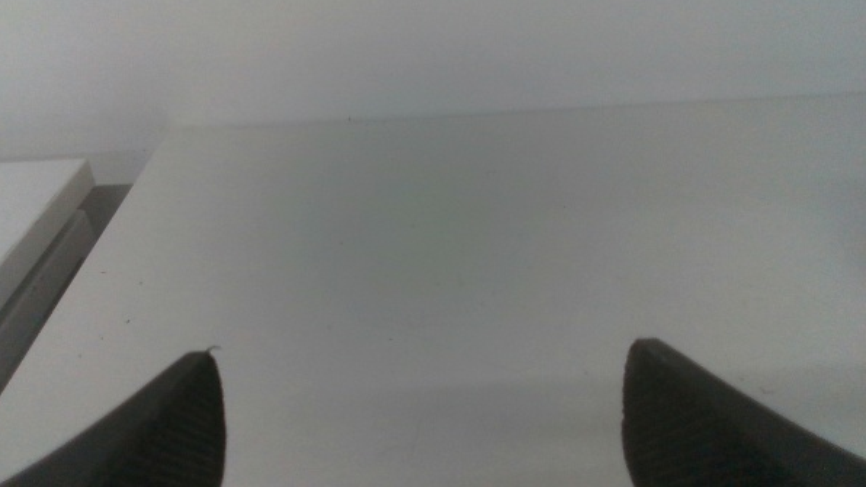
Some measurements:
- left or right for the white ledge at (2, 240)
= left
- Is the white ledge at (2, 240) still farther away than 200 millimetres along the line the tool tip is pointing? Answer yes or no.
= Yes
